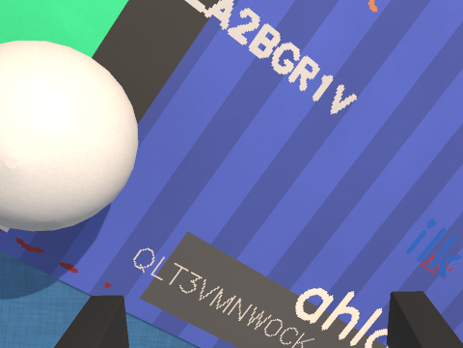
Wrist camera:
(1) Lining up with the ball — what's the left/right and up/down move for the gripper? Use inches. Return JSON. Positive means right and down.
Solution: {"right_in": -2.1, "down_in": -2.1}
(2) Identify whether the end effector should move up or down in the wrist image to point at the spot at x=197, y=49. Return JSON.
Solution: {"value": "up"}
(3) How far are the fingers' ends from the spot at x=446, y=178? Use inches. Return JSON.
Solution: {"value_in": 4.8}
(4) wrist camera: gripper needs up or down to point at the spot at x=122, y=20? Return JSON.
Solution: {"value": "up"}
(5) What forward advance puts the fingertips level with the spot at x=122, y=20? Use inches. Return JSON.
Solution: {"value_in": 2.3}
